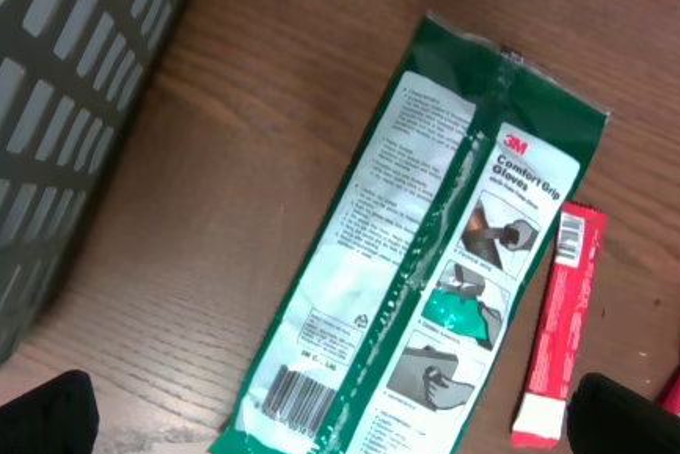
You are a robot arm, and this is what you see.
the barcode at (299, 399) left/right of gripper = left
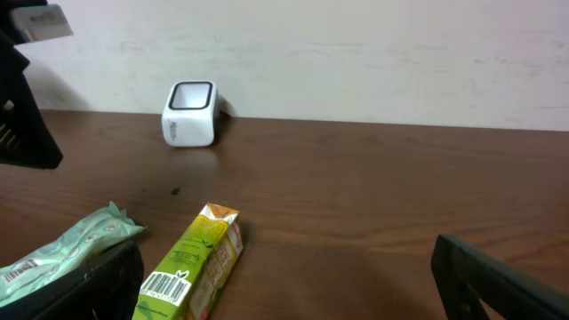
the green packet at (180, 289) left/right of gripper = left
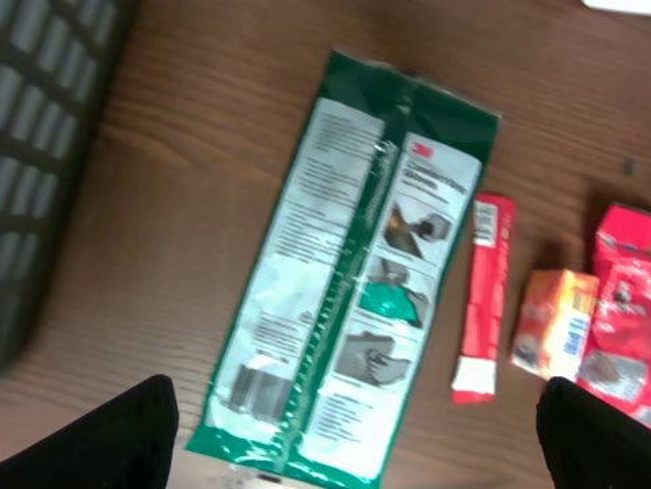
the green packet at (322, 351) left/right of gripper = left
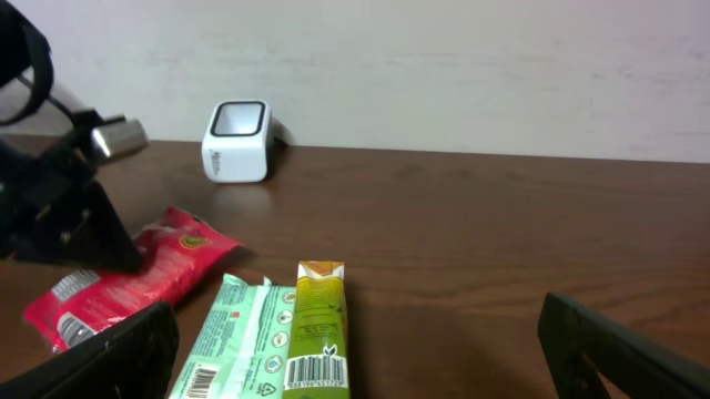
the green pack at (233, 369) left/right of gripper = left
